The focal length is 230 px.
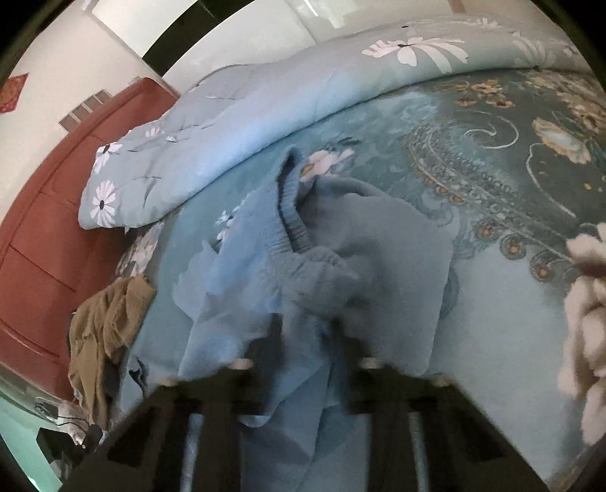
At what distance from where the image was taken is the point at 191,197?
1.650ft

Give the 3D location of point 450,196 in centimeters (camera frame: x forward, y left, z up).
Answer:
(16.0, -12.2, 5.3)

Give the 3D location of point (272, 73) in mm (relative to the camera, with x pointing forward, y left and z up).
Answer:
(669, 111, 706)

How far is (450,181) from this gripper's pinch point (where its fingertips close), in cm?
17.0

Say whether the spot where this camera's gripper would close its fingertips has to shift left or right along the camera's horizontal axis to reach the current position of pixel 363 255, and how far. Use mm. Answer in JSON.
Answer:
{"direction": "right", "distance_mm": 34}

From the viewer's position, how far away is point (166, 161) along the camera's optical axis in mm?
584

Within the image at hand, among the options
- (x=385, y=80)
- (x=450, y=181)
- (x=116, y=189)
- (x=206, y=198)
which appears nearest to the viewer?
(x=450, y=181)

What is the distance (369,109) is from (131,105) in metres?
1.339

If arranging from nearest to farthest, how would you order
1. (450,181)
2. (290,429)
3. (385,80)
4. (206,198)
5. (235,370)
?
(235,370) < (290,429) < (450,181) < (385,80) < (206,198)

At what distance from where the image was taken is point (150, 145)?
0.603m

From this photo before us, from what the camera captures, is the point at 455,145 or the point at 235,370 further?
the point at 455,145

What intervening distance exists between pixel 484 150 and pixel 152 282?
0.564 m

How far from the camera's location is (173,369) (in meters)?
0.243

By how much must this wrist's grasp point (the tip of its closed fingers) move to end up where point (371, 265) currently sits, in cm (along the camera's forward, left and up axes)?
(0.2, -3.9, 3.4)

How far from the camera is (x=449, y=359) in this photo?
10.8 cm

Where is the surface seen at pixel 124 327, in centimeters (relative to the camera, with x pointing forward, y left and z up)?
(33.2, 33.4, -12.6)

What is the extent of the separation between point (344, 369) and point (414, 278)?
7.3cm

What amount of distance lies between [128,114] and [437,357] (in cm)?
148.3

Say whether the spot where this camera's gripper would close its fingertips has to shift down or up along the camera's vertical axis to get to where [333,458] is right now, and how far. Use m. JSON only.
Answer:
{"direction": "down", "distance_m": 0.090}

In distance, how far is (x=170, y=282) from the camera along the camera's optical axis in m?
0.355

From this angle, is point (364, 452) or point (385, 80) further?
point (385, 80)

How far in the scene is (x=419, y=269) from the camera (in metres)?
0.123

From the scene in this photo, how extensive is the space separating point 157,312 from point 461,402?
412mm

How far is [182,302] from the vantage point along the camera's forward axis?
0.286 m

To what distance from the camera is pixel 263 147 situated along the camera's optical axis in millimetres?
400

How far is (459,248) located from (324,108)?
0.316 m
